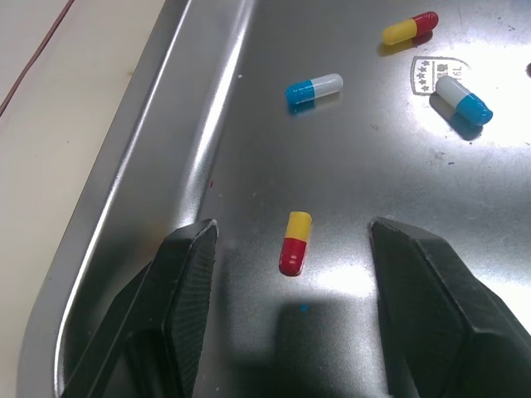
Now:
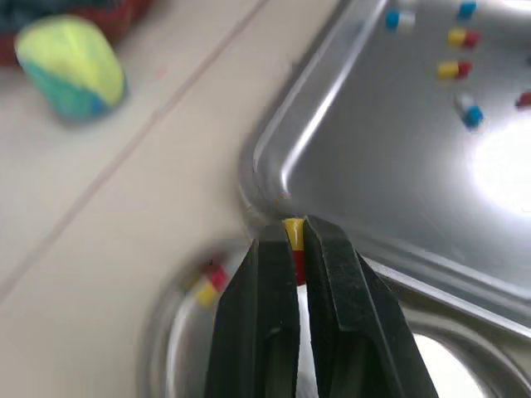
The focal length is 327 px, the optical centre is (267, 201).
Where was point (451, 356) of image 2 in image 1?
out of view
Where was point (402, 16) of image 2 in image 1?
out of view
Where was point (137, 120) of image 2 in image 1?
out of view
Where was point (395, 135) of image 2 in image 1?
[340, 179]
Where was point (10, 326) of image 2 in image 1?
out of view
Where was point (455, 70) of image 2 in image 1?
[411, 24]
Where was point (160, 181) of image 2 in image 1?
out of view
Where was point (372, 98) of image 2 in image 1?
[281, 110]
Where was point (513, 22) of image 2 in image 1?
out of view
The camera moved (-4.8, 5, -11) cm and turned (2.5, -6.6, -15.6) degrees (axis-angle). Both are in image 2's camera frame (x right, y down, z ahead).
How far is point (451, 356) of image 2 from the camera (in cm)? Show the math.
In image 1: out of view, so can't triangulate
Depth ≈ 14.0 cm
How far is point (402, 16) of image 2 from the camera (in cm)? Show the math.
In image 1: out of view, so can't triangulate
Depth ≈ 27.8 cm
